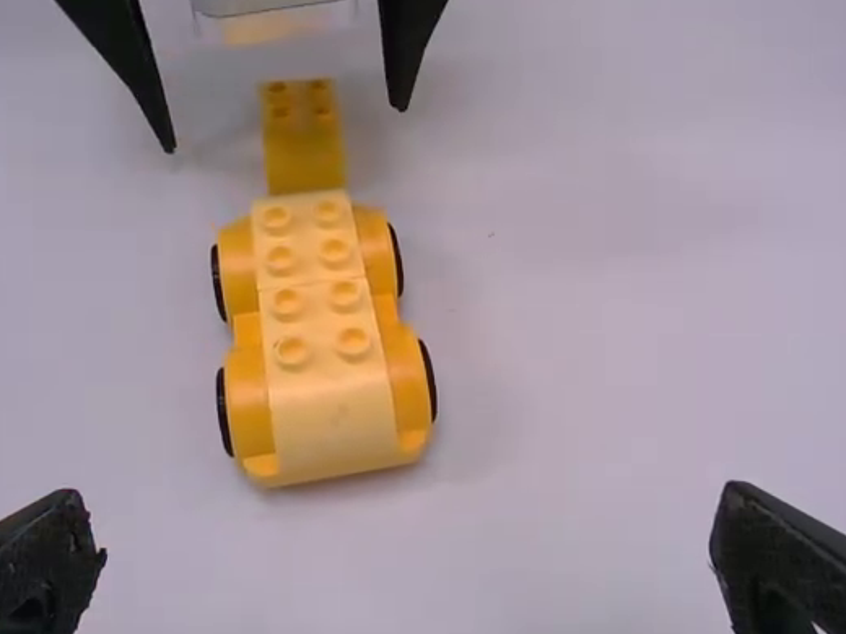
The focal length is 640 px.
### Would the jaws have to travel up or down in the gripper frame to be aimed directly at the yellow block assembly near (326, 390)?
down

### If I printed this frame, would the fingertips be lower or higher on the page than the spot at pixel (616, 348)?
lower

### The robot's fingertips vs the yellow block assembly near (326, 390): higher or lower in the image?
lower

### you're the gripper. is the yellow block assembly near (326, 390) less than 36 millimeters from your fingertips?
no

